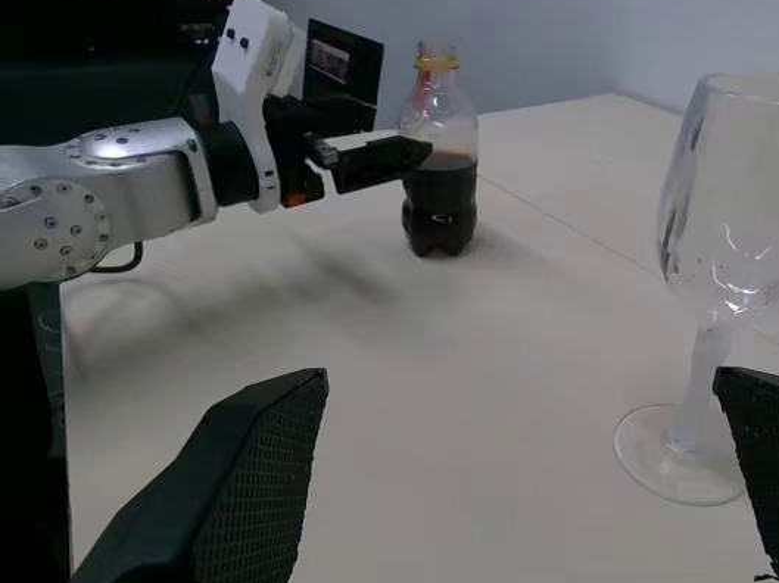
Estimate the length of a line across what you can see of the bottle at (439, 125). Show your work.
True size: about 14.4 cm
Edges: (439, 43), (439, 251)
Size in pixels = 251 - 43 = 208 px
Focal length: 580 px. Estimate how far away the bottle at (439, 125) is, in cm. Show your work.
Depth = focal length * true size / size in pixels = 580 * 14.4 / 208 = 40.2 cm
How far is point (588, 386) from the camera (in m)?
0.33
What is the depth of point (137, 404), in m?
0.31
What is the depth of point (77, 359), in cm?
33.5
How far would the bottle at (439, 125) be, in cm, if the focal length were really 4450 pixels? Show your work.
Depth = focal length * true size / size in pixels = 4450 * 14.4 / 208 = 308.1 cm
